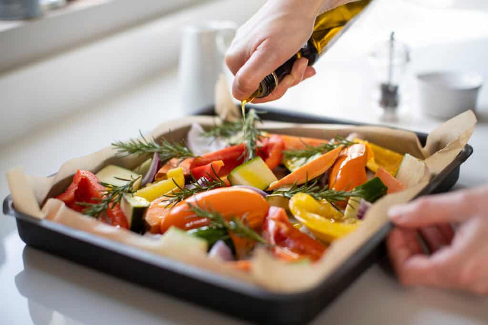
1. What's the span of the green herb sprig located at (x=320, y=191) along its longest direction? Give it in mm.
Around 99 millimetres
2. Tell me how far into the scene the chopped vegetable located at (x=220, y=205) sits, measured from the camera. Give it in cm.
Around 86.1 centimetres
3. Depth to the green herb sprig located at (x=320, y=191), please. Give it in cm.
Around 91.7 centimetres
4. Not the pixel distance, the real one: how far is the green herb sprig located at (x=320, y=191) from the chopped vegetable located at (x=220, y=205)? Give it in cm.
Around 11.7 centimetres
